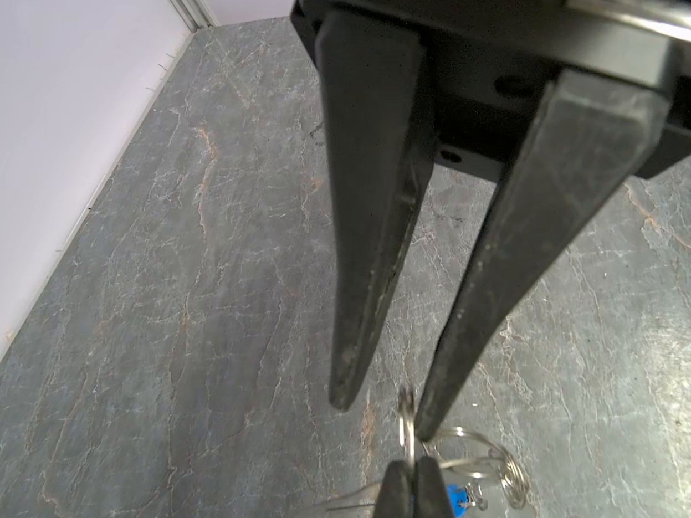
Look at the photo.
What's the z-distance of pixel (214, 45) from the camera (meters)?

0.628 m.

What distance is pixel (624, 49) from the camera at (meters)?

0.059 m.

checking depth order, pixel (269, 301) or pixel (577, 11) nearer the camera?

Pixel (577, 11).

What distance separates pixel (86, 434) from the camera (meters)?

0.368 m.

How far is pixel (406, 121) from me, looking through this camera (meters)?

0.071 m.

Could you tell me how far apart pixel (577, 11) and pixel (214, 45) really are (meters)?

0.668 m.

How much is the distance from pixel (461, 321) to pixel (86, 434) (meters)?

0.405 m.

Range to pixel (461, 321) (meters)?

0.079 m.

